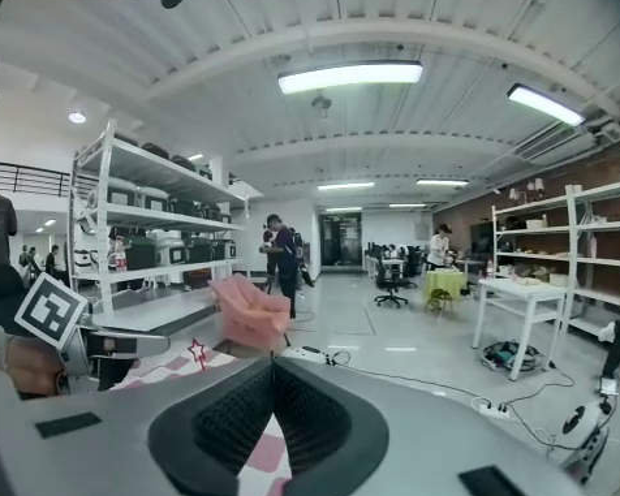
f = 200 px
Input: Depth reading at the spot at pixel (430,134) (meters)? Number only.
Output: 2.91
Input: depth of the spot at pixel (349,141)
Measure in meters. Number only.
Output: 3.13
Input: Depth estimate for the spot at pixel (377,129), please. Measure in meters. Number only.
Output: 2.89
